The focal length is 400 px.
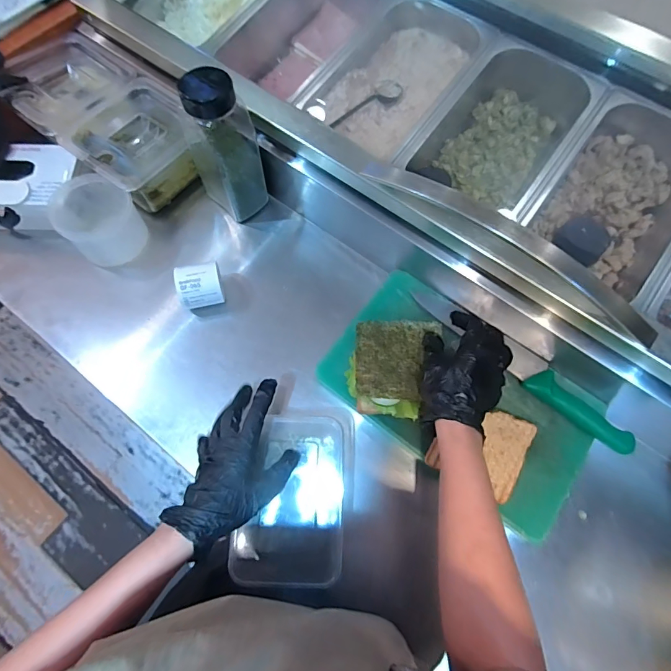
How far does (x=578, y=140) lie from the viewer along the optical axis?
0.535 meters

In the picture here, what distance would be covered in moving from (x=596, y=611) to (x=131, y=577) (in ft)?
2.166

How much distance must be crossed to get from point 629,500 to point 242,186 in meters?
0.722

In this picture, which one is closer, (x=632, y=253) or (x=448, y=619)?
(x=448, y=619)

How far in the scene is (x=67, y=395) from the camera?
127.7 cm

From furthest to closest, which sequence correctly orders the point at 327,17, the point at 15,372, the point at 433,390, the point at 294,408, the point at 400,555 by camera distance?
1. the point at 15,372
2. the point at 327,17
3. the point at 294,408
4. the point at 400,555
5. the point at 433,390

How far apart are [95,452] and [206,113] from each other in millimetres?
1160

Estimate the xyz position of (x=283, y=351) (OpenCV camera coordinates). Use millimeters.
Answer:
(-74, 22, 556)

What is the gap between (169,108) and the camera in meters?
0.591

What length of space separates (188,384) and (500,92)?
0.646m

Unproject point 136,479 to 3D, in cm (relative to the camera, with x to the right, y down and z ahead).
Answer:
(-57.5, 41.3, 115.4)

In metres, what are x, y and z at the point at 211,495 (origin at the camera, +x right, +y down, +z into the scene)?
(-0.117, 0.149, 0.376)

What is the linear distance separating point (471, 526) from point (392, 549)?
0.146 metres

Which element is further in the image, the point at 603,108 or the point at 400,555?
the point at 603,108

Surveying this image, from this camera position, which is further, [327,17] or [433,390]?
[327,17]

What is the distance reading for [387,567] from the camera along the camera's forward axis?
45.5 cm

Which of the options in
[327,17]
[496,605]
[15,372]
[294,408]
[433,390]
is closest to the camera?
[496,605]

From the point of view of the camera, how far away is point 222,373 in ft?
1.777

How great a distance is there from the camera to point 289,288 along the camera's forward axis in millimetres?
593

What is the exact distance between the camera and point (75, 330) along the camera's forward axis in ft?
1.857

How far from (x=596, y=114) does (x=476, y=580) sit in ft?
1.940

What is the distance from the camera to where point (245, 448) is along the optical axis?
15.92 inches

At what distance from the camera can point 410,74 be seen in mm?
633
